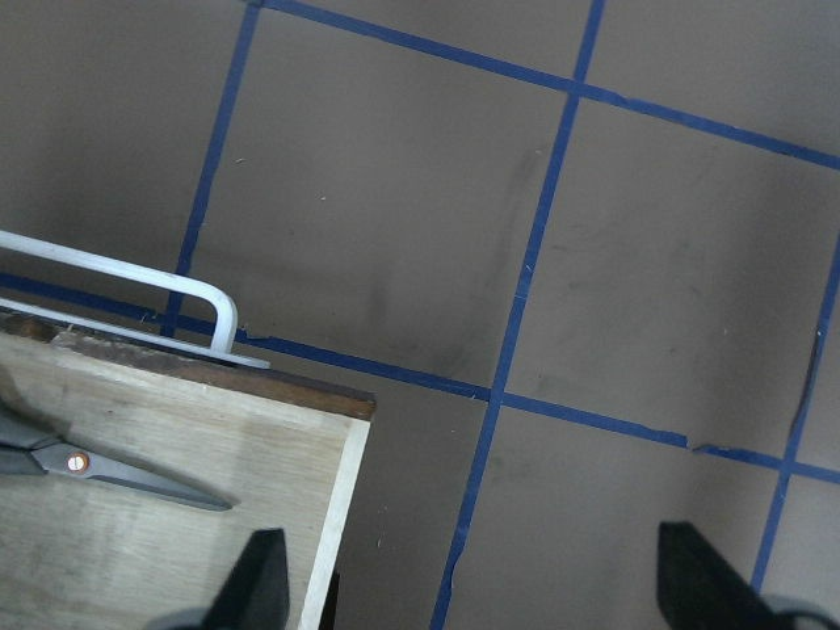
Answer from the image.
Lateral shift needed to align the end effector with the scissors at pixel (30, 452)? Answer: 21.4 cm to the left
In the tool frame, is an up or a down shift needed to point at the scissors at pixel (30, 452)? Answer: down
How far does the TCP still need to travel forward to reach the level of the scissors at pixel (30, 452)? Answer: roughly 14.5 cm
